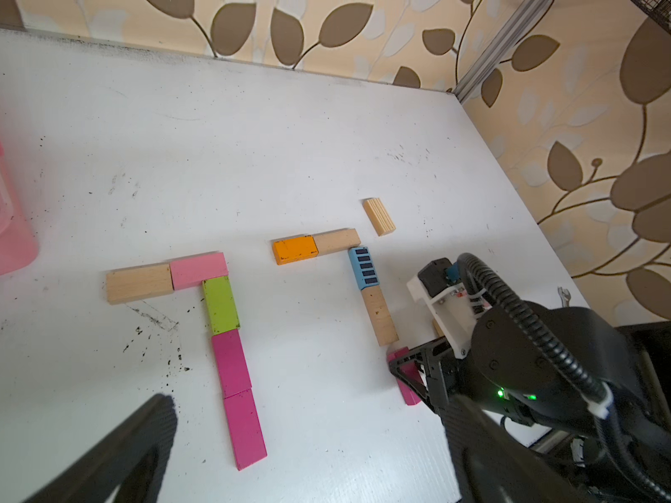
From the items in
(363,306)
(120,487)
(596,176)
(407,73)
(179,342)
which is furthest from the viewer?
(407,73)

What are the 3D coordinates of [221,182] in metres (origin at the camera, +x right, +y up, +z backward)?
(-0.165, 0.093, -0.388)

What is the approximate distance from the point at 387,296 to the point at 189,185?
0.315 meters

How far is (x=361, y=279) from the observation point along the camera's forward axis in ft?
1.321

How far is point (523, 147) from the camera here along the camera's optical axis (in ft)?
2.443

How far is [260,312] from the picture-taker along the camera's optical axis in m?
0.334

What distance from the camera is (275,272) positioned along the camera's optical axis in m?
0.363

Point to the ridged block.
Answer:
(379, 216)

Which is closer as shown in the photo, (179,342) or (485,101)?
(179,342)

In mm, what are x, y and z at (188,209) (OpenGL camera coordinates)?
(-193, 52, -351)

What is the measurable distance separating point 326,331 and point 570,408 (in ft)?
0.767

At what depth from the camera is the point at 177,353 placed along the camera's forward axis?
28.0 centimetres

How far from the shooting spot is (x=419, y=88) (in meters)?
0.780

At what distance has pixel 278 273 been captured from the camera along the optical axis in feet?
1.198

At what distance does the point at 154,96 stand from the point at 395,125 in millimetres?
463

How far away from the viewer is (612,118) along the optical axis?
608mm

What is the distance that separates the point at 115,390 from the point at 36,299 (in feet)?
0.378

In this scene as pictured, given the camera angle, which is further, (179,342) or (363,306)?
(363,306)
